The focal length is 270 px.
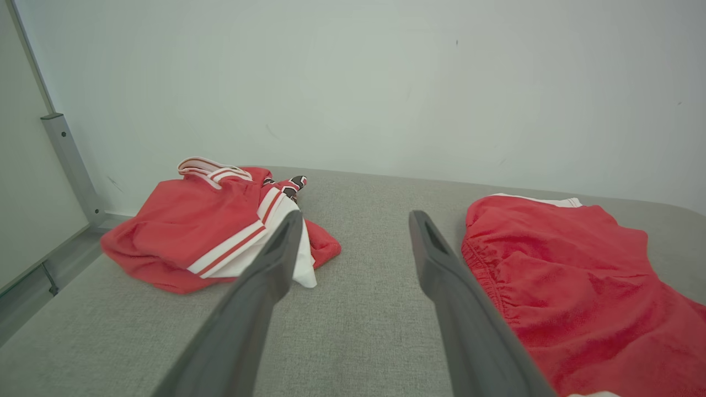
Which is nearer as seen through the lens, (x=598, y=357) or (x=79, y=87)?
(x=598, y=357)

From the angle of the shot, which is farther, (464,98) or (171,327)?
(464,98)

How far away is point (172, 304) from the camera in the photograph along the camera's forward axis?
0.228 meters

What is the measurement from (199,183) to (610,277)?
1.549 feet

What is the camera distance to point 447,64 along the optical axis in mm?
550

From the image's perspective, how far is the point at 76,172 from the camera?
0.679 m

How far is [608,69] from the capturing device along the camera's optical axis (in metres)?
0.538

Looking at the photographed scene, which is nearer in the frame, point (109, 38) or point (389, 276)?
point (389, 276)

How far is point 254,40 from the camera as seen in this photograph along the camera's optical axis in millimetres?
546

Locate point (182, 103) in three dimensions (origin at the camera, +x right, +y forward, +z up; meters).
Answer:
(-0.402, 0.618, 0.207)

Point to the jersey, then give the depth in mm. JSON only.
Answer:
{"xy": [210, 232], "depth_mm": 224}

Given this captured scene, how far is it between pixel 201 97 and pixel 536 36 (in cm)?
73.2

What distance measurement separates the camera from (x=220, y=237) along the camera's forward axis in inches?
8.74

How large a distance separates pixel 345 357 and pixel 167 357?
5.27 inches

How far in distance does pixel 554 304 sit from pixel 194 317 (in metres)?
0.301

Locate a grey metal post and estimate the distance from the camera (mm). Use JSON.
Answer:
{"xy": [72, 166], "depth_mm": 665}

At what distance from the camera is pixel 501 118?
0.598 metres

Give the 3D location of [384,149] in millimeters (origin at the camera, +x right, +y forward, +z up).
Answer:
(76, 642, 102)

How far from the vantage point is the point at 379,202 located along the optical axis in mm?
385
